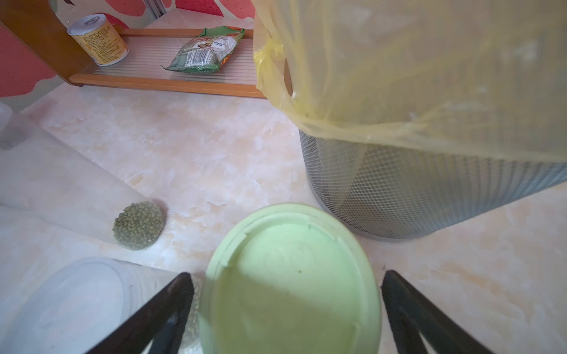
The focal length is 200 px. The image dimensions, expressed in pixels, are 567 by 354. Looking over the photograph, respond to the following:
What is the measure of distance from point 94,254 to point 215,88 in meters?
0.279

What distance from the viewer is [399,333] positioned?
83mm

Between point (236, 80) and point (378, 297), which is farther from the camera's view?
point (236, 80)

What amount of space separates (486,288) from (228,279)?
0.815 ft

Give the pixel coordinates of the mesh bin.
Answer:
[399,189]

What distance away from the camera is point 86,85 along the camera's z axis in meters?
0.432

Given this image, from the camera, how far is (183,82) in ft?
1.213

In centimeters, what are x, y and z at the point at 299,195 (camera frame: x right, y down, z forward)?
(2.0, 3.0, 25.6)

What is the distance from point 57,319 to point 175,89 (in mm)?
349

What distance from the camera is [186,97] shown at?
0.378 m

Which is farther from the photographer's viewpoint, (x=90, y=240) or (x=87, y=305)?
(x=90, y=240)

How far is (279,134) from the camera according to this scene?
1.019ft

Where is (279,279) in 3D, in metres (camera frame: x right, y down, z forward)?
(-0.003, 0.046, 0.090)

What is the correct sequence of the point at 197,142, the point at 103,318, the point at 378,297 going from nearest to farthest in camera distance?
the point at 378,297
the point at 103,318
the point at 197,142

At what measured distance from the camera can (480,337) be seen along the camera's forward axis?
17.4 centimetres

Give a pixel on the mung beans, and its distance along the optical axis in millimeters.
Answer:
[138, 225], 223 millimeters

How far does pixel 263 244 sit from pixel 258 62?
0.339ft

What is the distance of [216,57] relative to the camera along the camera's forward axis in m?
0.361

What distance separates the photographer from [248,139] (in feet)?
1.022
